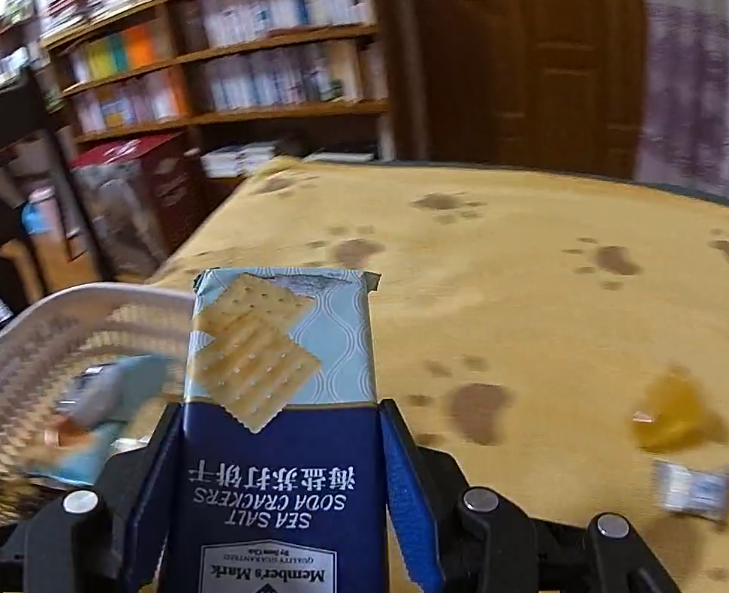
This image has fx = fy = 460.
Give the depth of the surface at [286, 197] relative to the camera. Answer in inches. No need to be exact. 18 inches
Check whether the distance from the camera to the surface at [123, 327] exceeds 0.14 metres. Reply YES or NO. YES
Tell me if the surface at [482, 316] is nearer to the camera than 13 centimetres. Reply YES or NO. NO
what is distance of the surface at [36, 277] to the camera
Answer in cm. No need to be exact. 59 centimetres
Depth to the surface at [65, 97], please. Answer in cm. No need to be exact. 180 centimetres
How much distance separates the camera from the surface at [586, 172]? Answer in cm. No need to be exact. 151 centimetres
